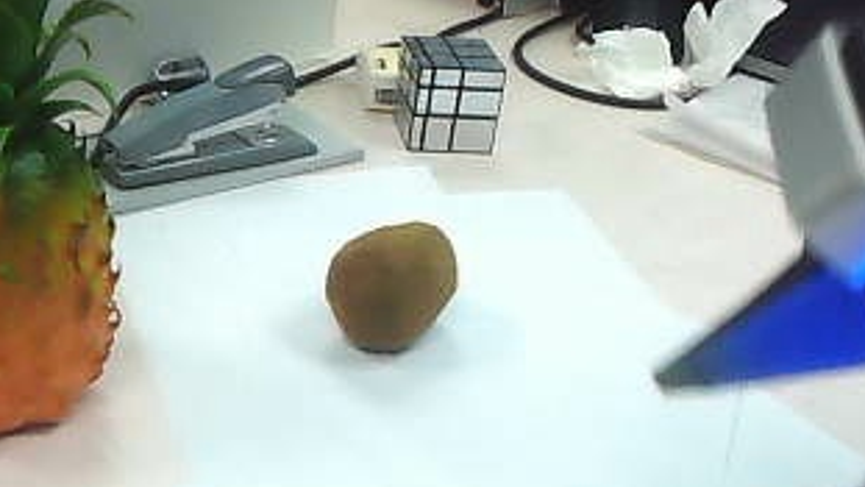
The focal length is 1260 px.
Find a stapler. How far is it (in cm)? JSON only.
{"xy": [221, 126], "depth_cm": 74.0}
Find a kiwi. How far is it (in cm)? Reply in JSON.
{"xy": [387, 288], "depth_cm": 58.5}
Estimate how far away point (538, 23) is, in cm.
106.8
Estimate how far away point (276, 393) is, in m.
0.573
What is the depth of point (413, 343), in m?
0.623
